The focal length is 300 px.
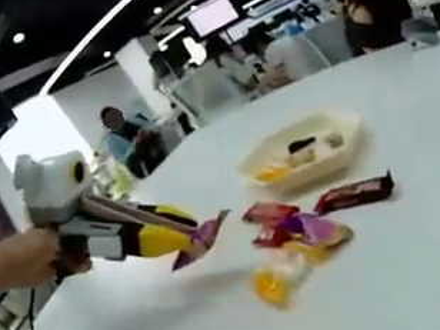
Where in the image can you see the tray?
(345,151)

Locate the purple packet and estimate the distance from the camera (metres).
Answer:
(201, 236), 0.285 metres

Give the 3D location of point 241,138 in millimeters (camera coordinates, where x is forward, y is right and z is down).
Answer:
(795, 57, -72)

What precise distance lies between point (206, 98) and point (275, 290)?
6.418 feet

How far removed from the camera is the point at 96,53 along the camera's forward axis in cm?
520.7

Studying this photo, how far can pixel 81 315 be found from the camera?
43.1 cm

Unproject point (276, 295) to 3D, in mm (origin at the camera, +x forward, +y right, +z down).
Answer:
(236, 48, 109)

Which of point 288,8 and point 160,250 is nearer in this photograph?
point 160,250

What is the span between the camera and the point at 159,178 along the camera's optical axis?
0.945 m

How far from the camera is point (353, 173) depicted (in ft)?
1.162

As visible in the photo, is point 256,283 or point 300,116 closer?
point 256,283

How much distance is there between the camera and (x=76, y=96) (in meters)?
4.987

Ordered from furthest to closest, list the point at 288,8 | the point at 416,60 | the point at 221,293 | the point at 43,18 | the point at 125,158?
the point at 288,8 > the point at 43,18 > the point at 125,158 > the point at 416,60 > the point at 221,293

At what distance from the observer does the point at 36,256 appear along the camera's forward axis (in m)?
0.265

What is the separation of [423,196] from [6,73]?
4.975m

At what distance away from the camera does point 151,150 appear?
8.887 feet

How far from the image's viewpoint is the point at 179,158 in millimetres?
1035

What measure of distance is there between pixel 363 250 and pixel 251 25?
18.639 feet

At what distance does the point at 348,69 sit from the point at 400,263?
0.834 m
